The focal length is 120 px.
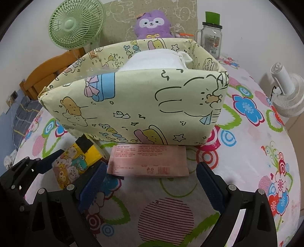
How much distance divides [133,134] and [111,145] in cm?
4.9

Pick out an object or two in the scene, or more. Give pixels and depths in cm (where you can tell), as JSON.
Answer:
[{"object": "small white fan", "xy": [287, 95]}, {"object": "box", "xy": [133, 106], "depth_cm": 9.0}, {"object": "yellow pack", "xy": [76, 163], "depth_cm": 11.5}, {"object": "flat pink pack", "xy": [150, 161], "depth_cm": 12.7}]

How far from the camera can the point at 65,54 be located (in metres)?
0.409

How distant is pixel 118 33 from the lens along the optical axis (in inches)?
15.17

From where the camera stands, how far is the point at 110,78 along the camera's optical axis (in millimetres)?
72

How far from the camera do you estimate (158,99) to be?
8.2 cm

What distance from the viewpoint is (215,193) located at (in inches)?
2.69

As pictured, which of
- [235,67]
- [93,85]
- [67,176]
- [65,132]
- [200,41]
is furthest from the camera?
[200,41]

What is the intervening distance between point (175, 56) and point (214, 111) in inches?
2.88

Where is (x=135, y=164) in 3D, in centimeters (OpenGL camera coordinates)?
(-1.8, -3.8, -12.6)

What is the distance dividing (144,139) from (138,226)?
9.8cm

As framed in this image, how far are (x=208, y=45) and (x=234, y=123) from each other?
0.320 m

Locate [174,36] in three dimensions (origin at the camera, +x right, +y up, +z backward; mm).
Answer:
(91, 377, -350)

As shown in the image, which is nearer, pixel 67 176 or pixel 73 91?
pixel 73 91

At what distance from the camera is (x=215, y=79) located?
64 mm

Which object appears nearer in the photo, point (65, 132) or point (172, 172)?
point (172, 172)

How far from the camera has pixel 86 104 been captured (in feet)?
0.287

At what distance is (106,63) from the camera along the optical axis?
196 mm
